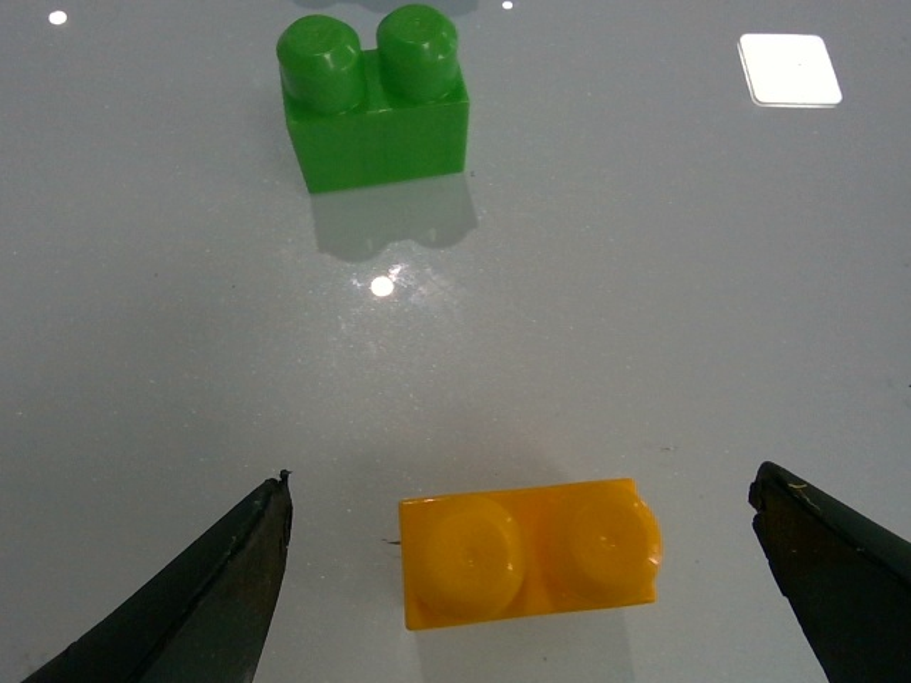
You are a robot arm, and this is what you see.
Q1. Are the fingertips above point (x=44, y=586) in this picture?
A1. Yes.

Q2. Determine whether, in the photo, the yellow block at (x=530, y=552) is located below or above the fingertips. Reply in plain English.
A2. In the photo, the yellow block at (x=530, y=552) is below the fingertips.

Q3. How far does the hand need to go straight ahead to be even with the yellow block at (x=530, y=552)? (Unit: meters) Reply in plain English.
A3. Along the gripper's pointing direction, the yellow block at (x=530, y=552) lies ahead of the fingertips by 0.015 m.

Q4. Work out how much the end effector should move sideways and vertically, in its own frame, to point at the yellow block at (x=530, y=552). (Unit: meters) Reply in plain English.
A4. Aligning the claw with the yellow block at (x=530, y=552) in the tool frame takes 0.009 m right and 0.039 m down.

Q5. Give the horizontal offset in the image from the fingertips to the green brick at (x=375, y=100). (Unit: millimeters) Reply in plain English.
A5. To be in line with the green brick at (x=375, y=100), the fingertips should slide 36 mm left.

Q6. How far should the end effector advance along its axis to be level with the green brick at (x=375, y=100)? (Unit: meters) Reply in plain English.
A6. For the fingertips to be even with the green brick at (x=375, y=100), the arm must advance 0.133 m.

